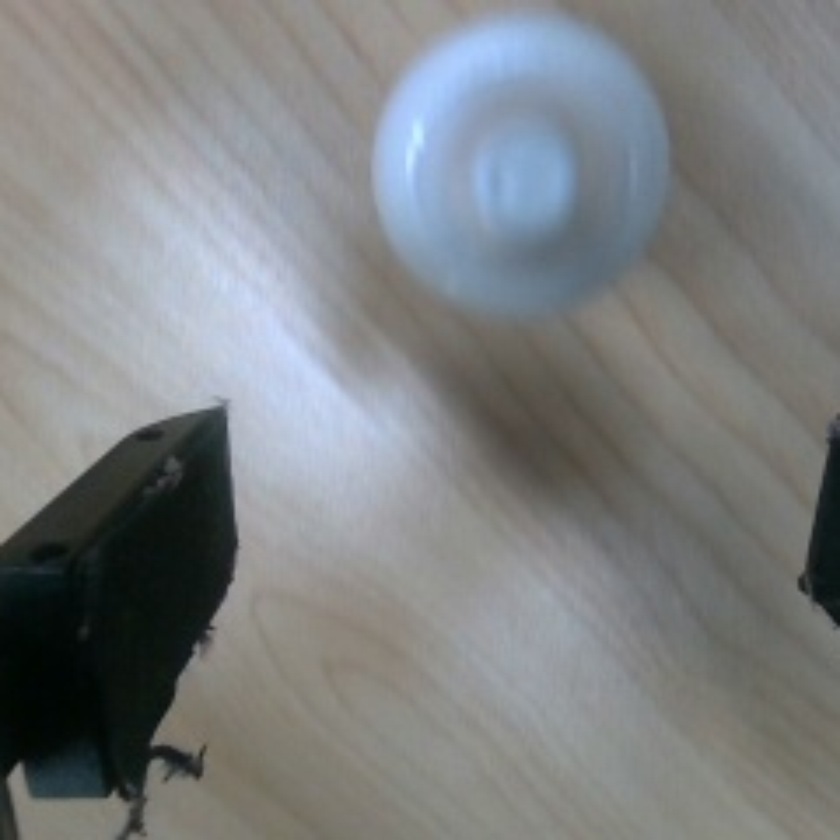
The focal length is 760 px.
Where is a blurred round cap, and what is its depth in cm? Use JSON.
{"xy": [519, 166], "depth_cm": 12.3}
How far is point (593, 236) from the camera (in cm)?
12.6
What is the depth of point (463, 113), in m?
0.122
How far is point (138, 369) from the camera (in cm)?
13.9
